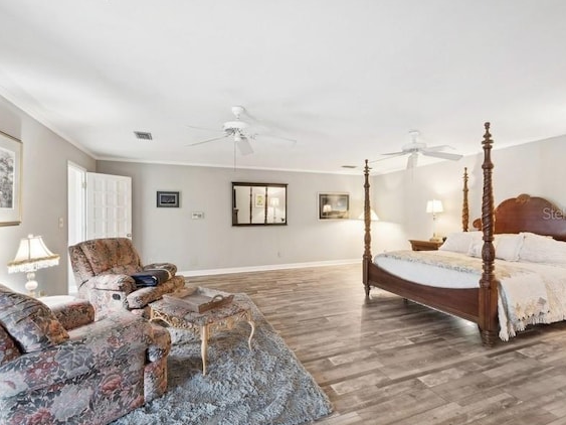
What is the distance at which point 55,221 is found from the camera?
375 cm

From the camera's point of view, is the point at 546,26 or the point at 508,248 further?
the point at 508,248

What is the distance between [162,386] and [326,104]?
273cm

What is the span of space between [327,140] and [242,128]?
1.72m

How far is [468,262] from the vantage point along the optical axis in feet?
11.6

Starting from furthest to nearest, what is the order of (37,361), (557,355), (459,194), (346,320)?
(459,194)
(346,320)
(557,355)
(37,361)

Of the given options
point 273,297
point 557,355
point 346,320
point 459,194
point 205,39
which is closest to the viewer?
point 205,39

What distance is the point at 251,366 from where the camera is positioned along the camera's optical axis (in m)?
2.47

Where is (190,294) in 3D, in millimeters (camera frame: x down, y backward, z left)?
(809, -2934, 909)

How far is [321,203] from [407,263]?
3565mm

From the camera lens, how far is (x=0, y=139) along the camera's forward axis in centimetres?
258

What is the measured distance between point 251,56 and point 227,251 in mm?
4959

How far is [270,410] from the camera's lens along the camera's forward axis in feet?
6.25

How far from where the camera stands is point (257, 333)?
123 inches

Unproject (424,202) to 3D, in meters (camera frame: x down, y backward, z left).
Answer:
(-0.20, -6.30, -3.06)

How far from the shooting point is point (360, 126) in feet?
11.9

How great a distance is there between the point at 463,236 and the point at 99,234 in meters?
5.92

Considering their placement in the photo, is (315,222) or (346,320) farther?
(315,222)

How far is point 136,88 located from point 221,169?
12.8 feet

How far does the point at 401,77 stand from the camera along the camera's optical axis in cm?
233

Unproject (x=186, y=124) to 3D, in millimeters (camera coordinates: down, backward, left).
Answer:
(-1061, -3589, 1159)

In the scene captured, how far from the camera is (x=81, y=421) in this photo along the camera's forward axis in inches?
66.3
